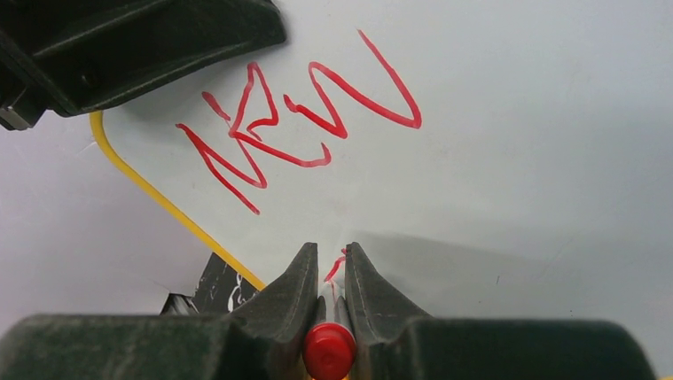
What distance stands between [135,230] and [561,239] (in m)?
0.595

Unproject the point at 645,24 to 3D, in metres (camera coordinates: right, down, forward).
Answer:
(0.089, -0.048, 0.111)

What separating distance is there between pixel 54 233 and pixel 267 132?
0.522 meters

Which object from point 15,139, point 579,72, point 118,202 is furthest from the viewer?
point 118,202

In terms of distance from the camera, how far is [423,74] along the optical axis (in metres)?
0.133

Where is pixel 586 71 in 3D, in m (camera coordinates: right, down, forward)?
(0.078, -0.037, 0.120)

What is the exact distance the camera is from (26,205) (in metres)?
0.501

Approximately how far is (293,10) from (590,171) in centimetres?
11.9

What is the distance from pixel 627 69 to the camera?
0.117 m

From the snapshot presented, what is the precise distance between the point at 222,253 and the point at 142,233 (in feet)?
1.512

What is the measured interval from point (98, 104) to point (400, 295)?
131 mm

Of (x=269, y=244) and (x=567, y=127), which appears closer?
(x=567, y=127)

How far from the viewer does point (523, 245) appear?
0.157 m

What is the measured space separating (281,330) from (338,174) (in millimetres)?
99

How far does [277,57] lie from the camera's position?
144 millimetres

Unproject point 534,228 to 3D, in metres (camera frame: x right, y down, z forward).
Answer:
(0.079, 0.016, 0.151)

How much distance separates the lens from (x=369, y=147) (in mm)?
152

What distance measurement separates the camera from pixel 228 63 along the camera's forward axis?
150 mm

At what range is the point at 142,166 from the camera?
0.188m

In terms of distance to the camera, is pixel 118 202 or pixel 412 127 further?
pixel 118 202

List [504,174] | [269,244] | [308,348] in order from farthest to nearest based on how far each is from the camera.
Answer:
1. [269,244]
2. [504,174]
3. [308,348]

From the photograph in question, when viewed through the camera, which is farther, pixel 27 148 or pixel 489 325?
pixel 27 148

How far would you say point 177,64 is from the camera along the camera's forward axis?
14.2 cm
